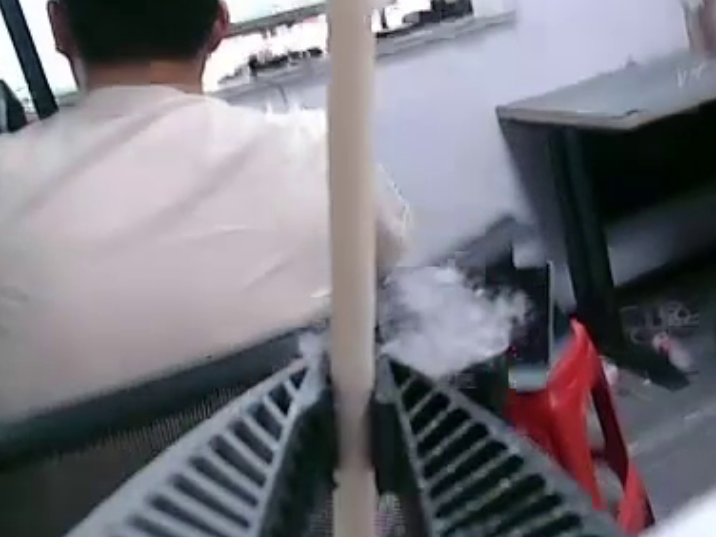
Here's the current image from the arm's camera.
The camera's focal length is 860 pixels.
What's the distance from my viewpoint to point [608, 307]?
A. 223 cm
B. 127 cm
C. 390 cm
Answer: A
Which one's nearer, point [128, 397] or point [570, 532]?
A. point [128, 397]
B. point [570, 532]
Answer: B
What depth does the camera see point [547, 164] at?
A. 250 cm
B. 384 cm
Answer: A
Tell which is farther away: point [412, 193] or point [14, 377].
A. point [14, 377]
B. point [412, 193]
Answer: B
What is the distance between point [14, 377] and point [128, 397], measured point to point?
A. 15 cm
B. 25 cm
Answer: B
